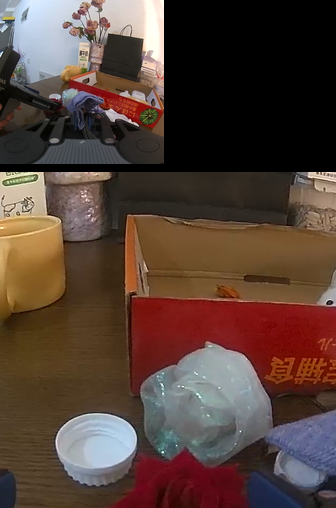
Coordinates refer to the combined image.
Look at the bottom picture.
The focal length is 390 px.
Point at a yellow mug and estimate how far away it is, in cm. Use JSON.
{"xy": [15, 271], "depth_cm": 33.1}
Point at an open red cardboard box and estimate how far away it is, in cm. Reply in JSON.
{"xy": [292, 347], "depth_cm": 22.5}
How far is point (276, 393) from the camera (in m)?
0.249
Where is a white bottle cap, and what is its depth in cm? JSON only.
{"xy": [96, 446], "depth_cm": 19.9}
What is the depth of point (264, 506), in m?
0.123
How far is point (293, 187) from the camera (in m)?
0.504
